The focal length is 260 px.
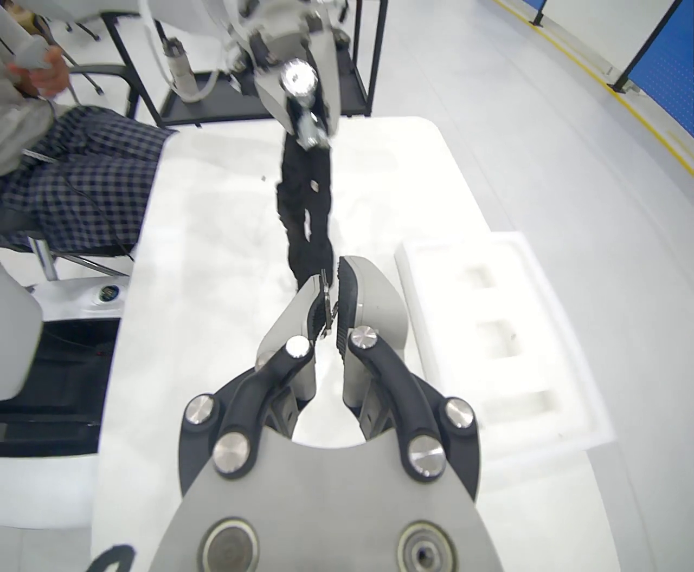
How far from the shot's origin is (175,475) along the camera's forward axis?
0.923 feet

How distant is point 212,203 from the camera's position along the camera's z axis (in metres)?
0.464

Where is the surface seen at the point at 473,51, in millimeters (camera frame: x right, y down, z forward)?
(1292, -2088, 2218)

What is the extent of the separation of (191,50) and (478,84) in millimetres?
2474

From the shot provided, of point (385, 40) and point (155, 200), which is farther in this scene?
point (385, 40)

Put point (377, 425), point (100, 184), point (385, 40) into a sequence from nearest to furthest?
point (377, 425) → point (100, 184) → point (385, 40)

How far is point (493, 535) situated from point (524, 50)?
371.3 cm

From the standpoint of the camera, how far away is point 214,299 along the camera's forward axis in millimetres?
380

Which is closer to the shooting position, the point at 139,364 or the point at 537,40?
the point at 139,364

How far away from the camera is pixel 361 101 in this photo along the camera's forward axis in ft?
3.163

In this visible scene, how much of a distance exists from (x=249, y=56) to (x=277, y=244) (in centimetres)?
27.1

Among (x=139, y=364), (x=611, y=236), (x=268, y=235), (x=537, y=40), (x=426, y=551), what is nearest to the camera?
(x=426, y=551)

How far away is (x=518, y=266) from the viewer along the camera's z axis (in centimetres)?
37.5

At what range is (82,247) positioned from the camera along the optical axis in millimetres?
571

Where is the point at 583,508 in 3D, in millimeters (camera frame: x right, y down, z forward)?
(301, 279, 264)

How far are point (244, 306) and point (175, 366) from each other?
0.114 m

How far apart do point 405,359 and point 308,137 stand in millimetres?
297

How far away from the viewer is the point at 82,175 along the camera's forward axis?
0.527m

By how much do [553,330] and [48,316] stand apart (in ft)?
3.474

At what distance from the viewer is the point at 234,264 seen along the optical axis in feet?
1.335

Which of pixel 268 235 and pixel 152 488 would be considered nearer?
pixel 152 488

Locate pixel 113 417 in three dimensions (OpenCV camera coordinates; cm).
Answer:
(-27.3, 17.5, 30.5)

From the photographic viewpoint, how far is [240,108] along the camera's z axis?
96.1 cm
